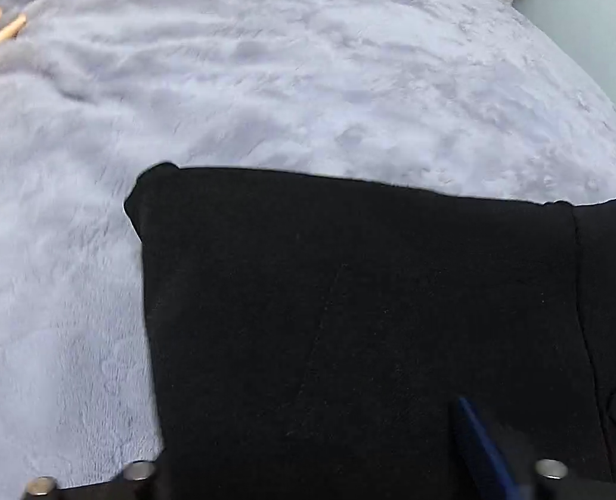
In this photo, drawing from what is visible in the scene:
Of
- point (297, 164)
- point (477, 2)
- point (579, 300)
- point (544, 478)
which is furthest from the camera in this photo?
point (477, 2)

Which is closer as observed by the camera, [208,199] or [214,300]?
[214,300]

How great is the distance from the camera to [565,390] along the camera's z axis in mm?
116

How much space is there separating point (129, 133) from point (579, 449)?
0.287m

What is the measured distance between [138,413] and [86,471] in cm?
3.3

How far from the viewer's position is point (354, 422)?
0.330 feet

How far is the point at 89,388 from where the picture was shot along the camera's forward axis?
11.9 centimetres

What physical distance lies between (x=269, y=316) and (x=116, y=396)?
0.070 metres

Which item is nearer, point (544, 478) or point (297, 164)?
point (544, 478)

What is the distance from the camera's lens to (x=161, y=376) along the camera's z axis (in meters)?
0.109

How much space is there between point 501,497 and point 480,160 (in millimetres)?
234

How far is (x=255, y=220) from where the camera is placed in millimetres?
140

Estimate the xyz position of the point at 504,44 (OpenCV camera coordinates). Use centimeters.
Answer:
(29.0, -33.4, 44.8)

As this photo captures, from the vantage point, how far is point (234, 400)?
0.102 m

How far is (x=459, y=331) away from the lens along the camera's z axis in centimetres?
12.6

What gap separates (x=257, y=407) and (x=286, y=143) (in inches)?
6.26

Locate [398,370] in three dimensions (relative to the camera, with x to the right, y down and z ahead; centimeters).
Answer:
(2.9, 4.0, 11.4)

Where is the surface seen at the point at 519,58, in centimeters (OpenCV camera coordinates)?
(29.7, -29.7, 42.4)

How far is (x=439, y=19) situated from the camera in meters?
0.440

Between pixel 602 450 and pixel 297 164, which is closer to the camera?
pixel 602 450

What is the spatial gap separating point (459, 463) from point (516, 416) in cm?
3.6

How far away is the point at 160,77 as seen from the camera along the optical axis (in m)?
0.244

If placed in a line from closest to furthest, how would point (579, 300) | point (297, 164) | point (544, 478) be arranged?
1. point (544, 478)
2. point (579, 300)
3. point (297, 164)
